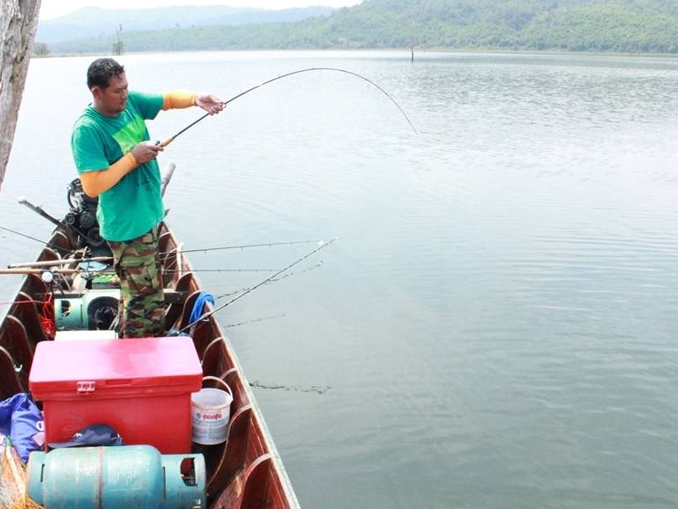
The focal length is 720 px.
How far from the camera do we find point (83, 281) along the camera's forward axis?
6808mm

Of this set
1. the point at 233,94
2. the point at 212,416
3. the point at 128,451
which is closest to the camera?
the point at 128,451

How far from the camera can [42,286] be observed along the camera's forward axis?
6.87m

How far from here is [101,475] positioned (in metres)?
3.46

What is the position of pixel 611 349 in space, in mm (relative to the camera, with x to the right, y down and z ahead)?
(2967, 1035, 7868)

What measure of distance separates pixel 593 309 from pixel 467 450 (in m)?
3.37

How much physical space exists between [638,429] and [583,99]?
27719 mm

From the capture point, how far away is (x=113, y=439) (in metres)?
3.79

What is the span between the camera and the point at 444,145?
1931 cm

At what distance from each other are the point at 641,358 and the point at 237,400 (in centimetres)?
485

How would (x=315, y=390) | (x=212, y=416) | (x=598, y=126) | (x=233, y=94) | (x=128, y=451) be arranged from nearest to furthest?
1. (x=128, y=451)
2. (x=212, y=416)
3. (x=315, y=390)
4. (x=598, y=126)
5. (x=233, y=94)

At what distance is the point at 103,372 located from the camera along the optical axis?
3.71 metres

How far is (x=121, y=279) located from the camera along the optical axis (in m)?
4.71

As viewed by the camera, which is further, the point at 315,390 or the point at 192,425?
the point at 315,390

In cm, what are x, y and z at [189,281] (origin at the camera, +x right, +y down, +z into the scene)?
(-147, 26, 709)

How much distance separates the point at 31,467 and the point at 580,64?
71332 millimetres

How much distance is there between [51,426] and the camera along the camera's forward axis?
3745 mm

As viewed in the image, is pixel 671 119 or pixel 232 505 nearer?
pixel 232 505

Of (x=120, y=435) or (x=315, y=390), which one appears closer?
(x=120, y=435)

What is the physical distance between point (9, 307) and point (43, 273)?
47 cm

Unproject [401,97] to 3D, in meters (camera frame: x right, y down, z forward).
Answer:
(2.82, -7.15, 32.78)

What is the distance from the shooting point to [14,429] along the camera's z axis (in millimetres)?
4262

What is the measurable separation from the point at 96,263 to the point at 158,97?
301 cm
